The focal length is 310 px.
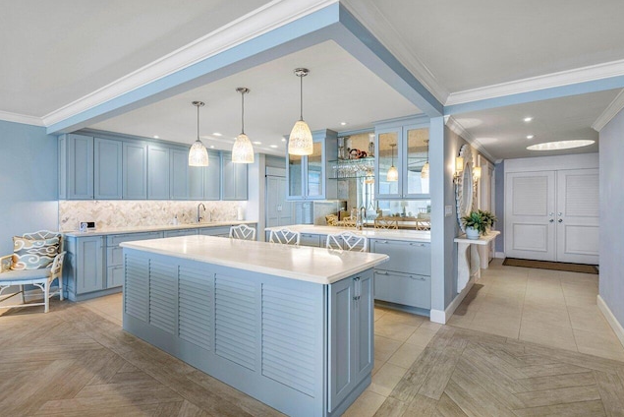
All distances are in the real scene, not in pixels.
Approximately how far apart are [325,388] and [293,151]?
1795 millimetres

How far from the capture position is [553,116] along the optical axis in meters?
3.60

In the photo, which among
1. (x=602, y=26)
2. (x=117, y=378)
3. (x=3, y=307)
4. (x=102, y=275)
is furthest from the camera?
(x=102, y=275)

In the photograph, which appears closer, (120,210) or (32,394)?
(32,394)

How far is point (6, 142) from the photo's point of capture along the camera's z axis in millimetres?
4298

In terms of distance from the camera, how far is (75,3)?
190 cm

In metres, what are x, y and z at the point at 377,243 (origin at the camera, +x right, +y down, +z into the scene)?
(0.86, 0.45, 4.08)

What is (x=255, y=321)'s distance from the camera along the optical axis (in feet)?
7.33

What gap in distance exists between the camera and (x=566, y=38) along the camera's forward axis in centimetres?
225

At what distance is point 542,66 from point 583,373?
2.60 meters

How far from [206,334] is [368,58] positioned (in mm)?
2418

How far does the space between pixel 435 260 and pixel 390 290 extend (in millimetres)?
731

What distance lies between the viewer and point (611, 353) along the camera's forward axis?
9.57 ft

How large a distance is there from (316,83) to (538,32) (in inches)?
68.4

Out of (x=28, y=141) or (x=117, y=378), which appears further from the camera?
(x=28, y=141)

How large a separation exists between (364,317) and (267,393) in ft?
2.80

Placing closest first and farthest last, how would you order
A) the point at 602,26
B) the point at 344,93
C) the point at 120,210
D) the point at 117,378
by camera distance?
the point at 602,26, the point at 117,378, the point at 344,93, the point at 120,210

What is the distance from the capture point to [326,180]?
499cm

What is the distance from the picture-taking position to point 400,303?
3977 millimetres

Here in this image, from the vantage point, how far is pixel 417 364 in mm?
2727

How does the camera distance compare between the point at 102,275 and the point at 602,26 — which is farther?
the point at 102,275

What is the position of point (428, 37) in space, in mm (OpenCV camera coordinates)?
(835, -1218, 2239)

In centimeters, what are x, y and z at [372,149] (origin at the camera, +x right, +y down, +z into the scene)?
(93, -89, 479)
